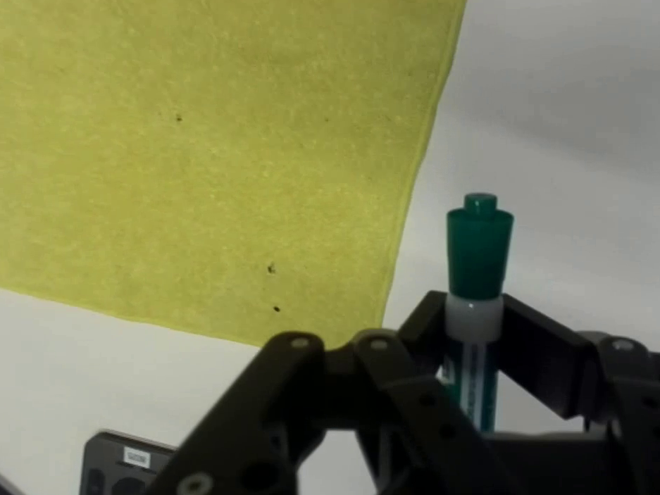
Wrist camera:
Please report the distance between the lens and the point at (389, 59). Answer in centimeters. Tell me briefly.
Maybe 30.5 centimeters.
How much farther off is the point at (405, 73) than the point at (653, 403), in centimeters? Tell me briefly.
By about 21.5 centimeters.
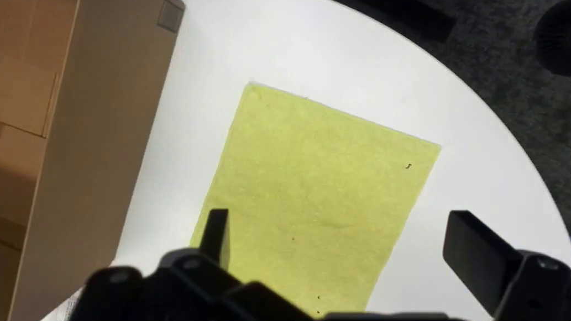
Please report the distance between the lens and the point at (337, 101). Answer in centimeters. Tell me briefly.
Maybe 64.1 centimeters.
